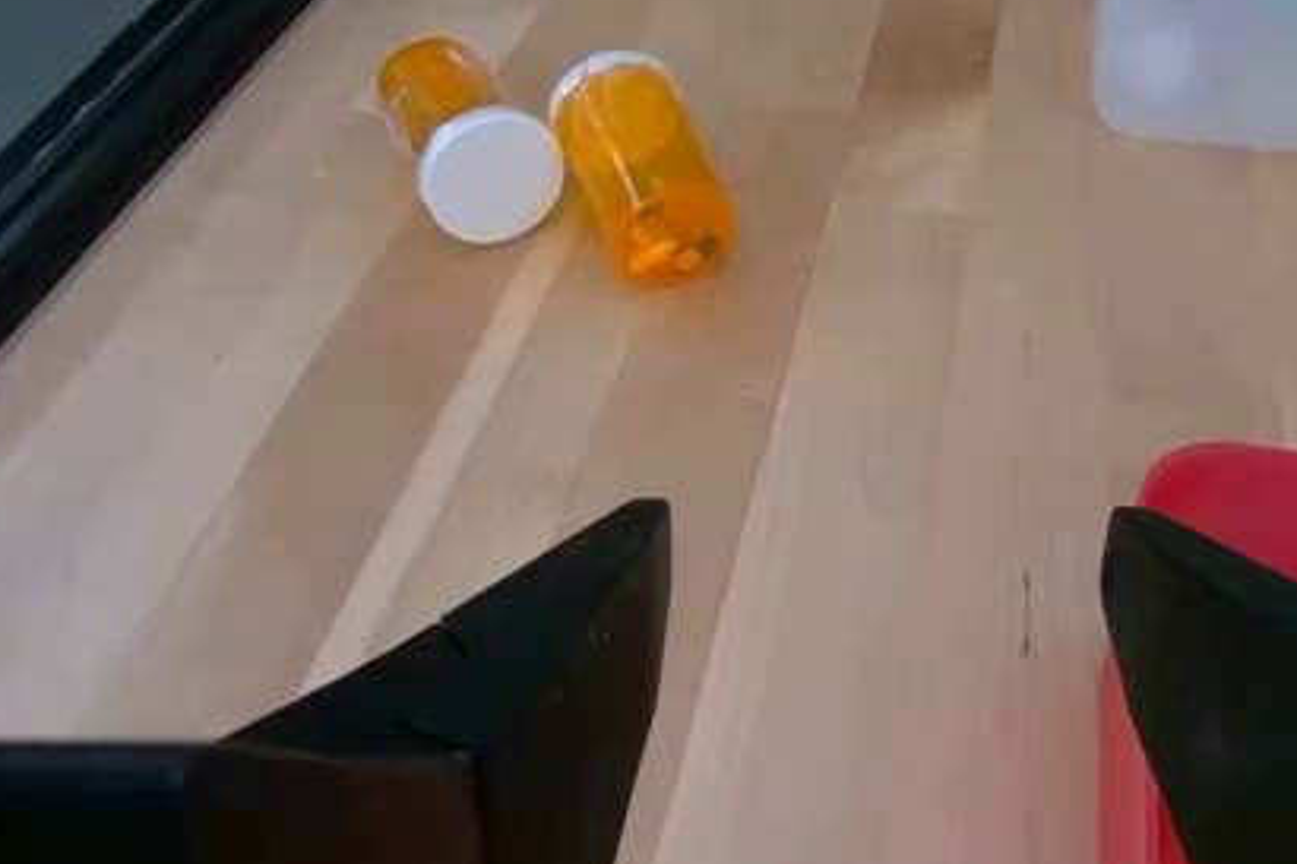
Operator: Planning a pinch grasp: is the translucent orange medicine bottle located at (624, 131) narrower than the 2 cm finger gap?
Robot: Nope
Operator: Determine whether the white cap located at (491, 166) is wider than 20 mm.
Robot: Yep
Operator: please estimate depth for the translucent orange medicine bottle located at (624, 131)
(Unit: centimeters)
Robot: 31.7 cm
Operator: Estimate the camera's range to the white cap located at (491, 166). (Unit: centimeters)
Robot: 31.9 cm
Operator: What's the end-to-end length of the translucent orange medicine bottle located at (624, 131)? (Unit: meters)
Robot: 0.075 m
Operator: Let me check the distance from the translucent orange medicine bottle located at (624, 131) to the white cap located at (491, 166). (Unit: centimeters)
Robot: 4.3 cm
